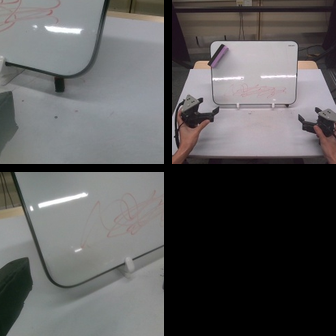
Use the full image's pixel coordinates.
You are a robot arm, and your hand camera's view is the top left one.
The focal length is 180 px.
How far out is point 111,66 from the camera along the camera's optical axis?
9.59 inches

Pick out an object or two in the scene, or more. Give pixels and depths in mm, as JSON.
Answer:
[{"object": "black stand leg", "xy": [59, 83], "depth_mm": 199}]

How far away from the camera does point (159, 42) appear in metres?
0.298

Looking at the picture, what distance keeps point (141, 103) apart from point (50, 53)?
0.112 meters

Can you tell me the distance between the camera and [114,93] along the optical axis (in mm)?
203

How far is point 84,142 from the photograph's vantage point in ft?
0.507

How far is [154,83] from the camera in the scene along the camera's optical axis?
215 mm

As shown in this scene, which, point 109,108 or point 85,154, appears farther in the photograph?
point 109,108

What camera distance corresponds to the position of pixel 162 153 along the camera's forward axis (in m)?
0.146

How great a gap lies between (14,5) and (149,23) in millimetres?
266

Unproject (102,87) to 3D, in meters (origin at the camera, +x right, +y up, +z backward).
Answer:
(0.024, -0.006, -0.211)

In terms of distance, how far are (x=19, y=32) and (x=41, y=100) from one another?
0.270 ft

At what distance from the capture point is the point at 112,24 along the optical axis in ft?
1.169

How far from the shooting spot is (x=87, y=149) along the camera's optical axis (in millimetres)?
149

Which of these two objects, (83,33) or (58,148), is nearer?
(58,148)

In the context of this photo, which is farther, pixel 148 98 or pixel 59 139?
pixel 148 98

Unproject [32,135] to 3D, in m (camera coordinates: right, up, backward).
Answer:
(-0.046, -0.050, -0.160)

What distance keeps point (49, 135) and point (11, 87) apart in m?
0.086
